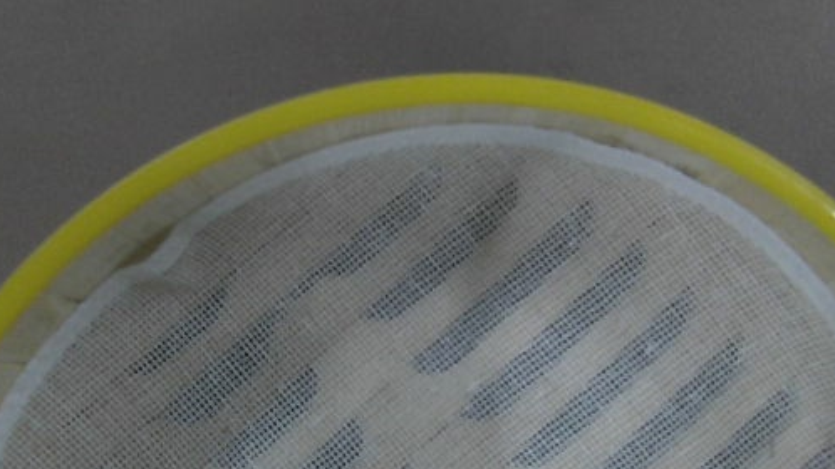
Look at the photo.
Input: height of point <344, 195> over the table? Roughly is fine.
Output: 0.03 meters
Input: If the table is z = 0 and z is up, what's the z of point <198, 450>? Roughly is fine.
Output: 0.03 meters
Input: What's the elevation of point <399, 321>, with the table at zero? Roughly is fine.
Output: 0.03 meters
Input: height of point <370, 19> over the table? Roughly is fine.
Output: 0.00 meters
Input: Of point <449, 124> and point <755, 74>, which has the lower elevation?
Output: point <755, 74>
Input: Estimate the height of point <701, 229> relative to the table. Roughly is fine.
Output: 0.04 meters
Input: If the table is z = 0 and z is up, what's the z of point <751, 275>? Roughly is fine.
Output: 0.04 meters
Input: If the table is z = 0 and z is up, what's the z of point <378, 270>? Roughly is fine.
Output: 0.03 meters
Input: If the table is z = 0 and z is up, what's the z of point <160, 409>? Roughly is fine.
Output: 0.03 meters
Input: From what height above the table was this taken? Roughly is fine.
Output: 0.20 meters
